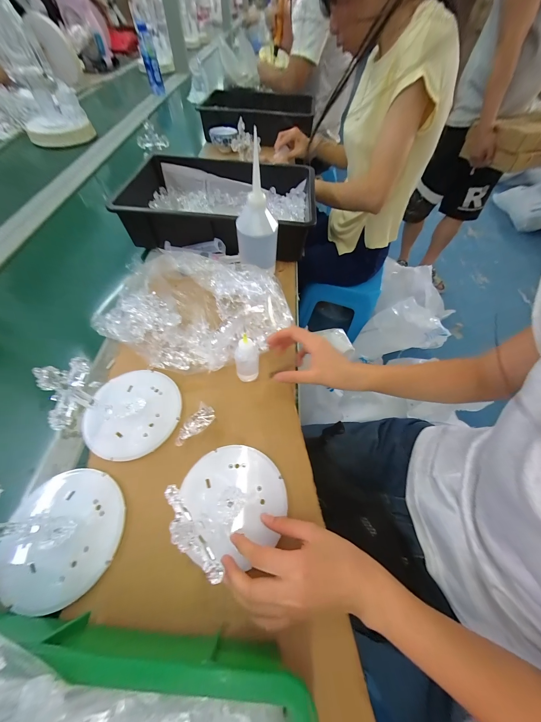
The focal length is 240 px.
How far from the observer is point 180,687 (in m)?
0.16

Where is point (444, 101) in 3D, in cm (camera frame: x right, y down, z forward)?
(38.6, -57.4, 52.5)

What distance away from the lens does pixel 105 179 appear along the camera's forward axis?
96.6 cm

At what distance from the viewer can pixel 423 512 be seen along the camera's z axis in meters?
0.34

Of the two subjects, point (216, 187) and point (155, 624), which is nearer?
point (155, 624)

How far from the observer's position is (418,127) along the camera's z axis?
0.53 m

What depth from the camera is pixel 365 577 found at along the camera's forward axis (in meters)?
0.22

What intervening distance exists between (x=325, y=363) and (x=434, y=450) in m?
0.25

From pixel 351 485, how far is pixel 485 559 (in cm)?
18.3

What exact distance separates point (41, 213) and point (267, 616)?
1104mm

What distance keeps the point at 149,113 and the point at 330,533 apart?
188.2 centimetres

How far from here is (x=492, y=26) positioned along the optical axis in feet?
2.65

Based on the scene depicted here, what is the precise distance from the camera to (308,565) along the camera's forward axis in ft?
0.70

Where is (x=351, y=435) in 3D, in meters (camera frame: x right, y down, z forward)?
(0.152, 0.140, 0.446)

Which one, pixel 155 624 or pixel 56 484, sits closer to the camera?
pixel 155 624

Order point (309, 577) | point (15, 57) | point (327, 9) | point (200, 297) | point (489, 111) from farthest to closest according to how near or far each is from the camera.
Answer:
point (489, 111), point (15, 57), point (327, 9), point (200, 297), point (309, 577)

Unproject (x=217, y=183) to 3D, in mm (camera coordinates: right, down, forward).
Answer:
(-138, -462, 617)

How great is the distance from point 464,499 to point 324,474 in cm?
20.6

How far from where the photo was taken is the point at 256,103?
955 mm

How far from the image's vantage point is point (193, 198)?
60.8cm

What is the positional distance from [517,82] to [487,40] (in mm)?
181

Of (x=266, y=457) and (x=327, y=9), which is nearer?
(x=266, y=457)

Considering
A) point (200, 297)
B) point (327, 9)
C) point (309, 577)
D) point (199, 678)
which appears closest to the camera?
point (199, 678)
